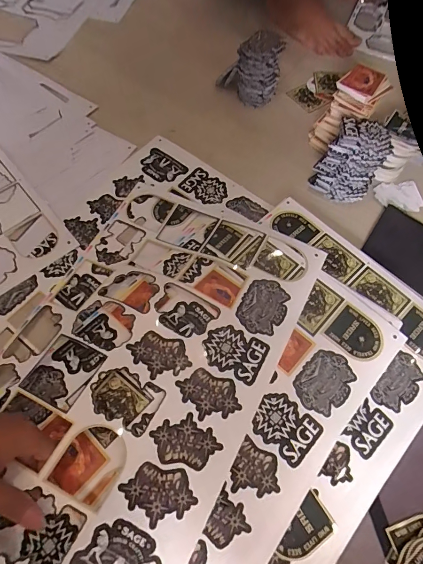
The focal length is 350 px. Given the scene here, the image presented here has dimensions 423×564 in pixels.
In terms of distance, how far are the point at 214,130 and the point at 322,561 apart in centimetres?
65.2

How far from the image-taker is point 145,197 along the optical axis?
570 millimetres

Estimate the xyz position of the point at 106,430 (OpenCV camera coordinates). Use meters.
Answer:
(-0.117, 0.167, 0.396)

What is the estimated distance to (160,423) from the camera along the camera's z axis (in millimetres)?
396

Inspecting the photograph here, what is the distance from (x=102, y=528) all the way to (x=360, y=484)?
273 millimetres

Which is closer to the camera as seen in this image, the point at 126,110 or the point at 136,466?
the point at 136,466

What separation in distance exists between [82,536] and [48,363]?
18.9 centimetres

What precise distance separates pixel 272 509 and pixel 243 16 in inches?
36.15

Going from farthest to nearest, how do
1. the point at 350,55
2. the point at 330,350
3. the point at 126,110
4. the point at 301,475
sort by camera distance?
the point at 126,110
the point at 350,55
the point at 330,350
the point at 301,475

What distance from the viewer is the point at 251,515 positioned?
0.363 m

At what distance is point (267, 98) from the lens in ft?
2.175

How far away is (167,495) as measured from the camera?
1.187ft

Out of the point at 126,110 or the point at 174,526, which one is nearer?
the point at 174,526

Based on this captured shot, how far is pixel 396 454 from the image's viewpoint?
0.403m

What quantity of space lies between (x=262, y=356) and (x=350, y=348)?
4.39 inches

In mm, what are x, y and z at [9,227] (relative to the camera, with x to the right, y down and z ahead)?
(-305, -82, 531)

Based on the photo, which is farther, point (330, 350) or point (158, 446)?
point (330, 350)

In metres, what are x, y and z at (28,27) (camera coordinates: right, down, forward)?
(-0.357, -0.498, 0.691)

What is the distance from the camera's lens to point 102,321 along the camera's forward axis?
1.514 feet

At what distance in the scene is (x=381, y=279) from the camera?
49.4 centimetres

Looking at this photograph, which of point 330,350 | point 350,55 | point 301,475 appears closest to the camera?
point 301,475

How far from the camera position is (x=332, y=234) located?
527mm

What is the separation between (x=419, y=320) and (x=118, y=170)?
50.3 centimetres
